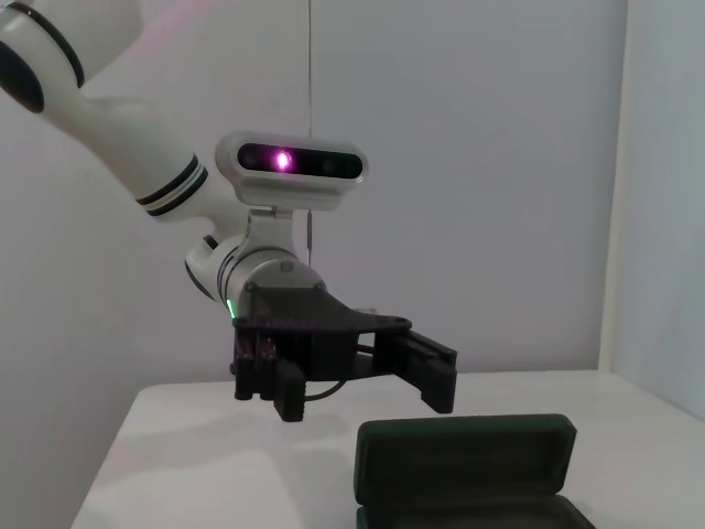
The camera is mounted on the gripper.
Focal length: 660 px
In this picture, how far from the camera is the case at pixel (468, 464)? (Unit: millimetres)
511
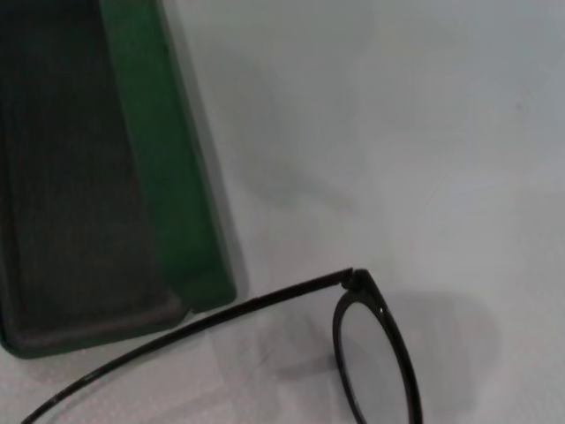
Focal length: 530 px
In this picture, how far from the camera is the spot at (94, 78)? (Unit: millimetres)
253
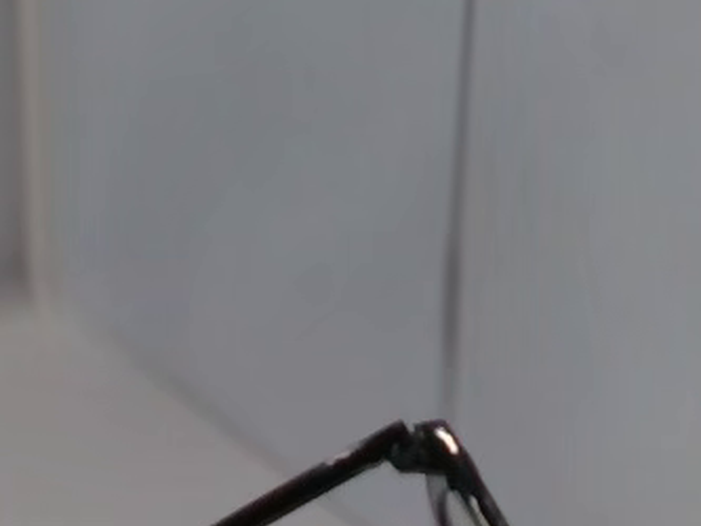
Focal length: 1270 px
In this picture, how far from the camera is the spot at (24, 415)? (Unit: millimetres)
671
